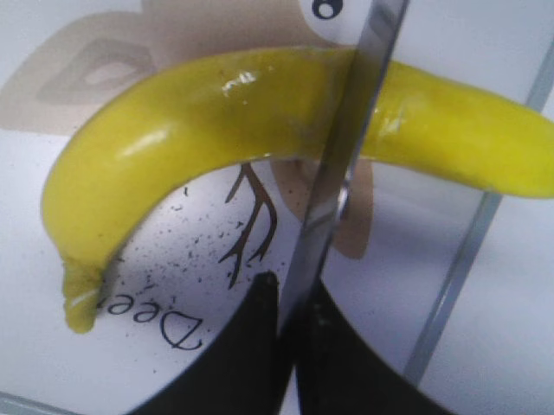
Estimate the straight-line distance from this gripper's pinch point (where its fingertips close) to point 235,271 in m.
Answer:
0.046

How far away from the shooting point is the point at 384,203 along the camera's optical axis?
164 millimetres

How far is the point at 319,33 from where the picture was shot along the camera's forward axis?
15.2cm

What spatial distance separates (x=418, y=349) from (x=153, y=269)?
0.112 meters

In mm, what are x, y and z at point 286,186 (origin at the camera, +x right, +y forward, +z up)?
(3, 157, 3)

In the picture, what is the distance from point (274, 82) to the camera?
0.125m

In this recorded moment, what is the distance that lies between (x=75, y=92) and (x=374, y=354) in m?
0.127

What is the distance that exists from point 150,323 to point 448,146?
124mm

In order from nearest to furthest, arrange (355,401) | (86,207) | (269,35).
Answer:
(355,401), (86,207), (269,35)

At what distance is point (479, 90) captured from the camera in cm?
14.4

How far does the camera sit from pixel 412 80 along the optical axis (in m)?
0.136

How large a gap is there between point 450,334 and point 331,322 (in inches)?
4.54

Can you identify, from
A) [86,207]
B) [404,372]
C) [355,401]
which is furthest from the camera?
[404,372]

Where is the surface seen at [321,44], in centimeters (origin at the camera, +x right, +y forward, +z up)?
(1.5, 15.2, 5.4)

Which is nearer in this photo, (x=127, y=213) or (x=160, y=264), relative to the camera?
(x=127, y=213)

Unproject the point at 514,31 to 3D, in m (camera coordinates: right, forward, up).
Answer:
(0.090, 0.164, 0.063)

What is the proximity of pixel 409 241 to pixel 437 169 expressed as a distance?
38 mm

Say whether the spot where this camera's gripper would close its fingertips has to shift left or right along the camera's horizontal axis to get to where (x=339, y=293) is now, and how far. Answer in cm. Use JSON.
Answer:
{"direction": "right", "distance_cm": 2.2}

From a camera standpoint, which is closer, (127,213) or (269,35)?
(127,213)

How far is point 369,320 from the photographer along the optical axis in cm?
17.3

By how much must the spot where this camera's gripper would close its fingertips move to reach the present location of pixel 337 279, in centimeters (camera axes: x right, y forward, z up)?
(2.1, 4.8, -0.1)

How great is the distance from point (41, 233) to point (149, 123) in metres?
0.067

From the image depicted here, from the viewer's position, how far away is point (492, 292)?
18.1 cm

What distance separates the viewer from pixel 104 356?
16.3cm

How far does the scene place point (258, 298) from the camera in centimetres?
10.1

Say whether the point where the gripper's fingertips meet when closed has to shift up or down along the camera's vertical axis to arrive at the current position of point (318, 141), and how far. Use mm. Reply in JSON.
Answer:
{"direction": "up", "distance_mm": 49}

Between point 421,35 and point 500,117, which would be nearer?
point 500,117
